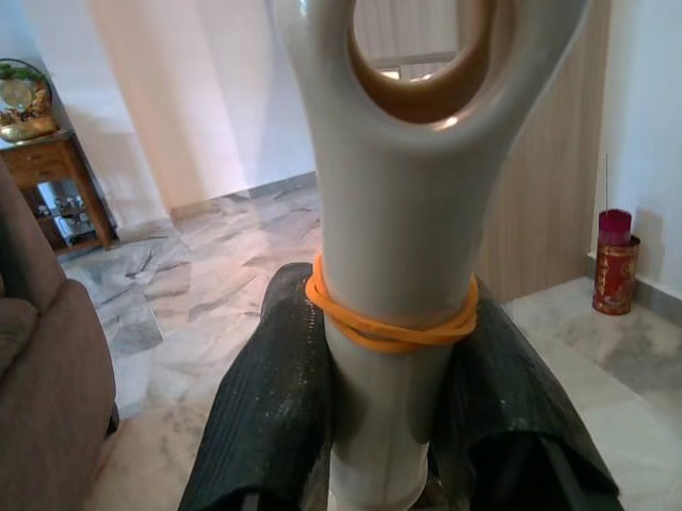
Q1. What is the depth value of the surface at (160, 444)?
A) 63.1 centimeters B) 110.2 centimeters
A1. B

Q2. Looking at this photo, is the surface at (637, 381) farther from the camera than the surface at (429, 356)?
A) Yes B) No
A2. A

Q3. how far away is the surface at (642, 310) from the camera in this shot
A) 63.2 centimeters B) 16.2 centimeters C) 32.0 centimeters D) 124.8 centimeters
A3. D

Q4. Find the depth of the surface at (383, 459).
A) 14.9 centimeters B) 4.0 centimeters C) 7.7 centimeters
A4. C

